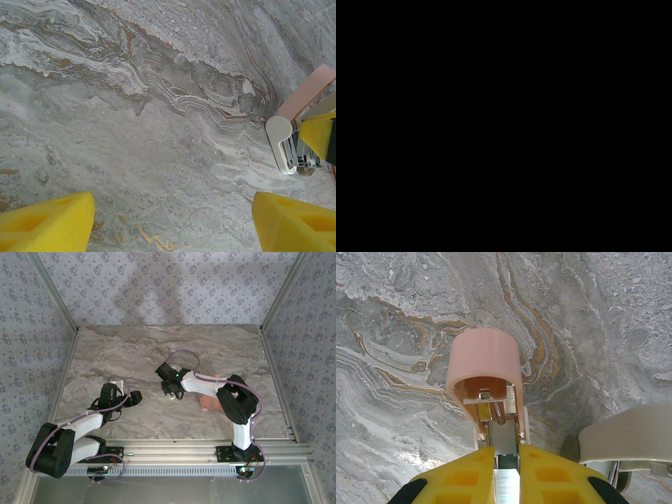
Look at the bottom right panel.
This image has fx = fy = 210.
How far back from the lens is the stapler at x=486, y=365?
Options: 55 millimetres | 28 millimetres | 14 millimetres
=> 55 millimetres
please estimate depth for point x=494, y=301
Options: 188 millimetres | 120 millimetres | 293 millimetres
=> 120 millimetres
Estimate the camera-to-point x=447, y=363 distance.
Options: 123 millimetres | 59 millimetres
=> 123 millimetres
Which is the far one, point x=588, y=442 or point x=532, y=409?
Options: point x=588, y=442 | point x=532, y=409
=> point x=532, y=409
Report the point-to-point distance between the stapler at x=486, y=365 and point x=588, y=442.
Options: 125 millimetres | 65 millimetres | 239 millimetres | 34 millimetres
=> 65 millimetres
